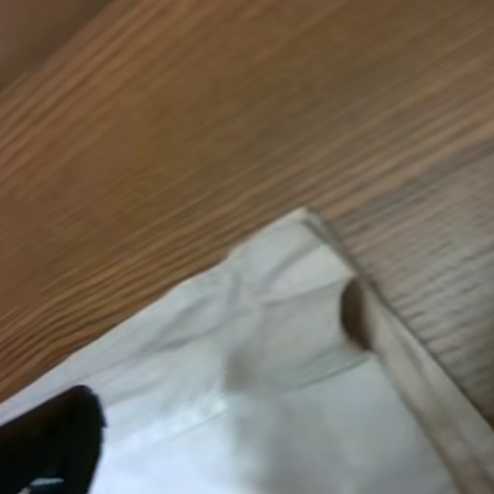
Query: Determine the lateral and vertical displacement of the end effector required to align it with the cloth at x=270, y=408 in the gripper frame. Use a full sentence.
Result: The gripper should go 1.7 cm to the left and 5.6 cm down.
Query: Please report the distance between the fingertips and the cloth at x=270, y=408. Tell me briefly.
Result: That's about 8.3 cm.
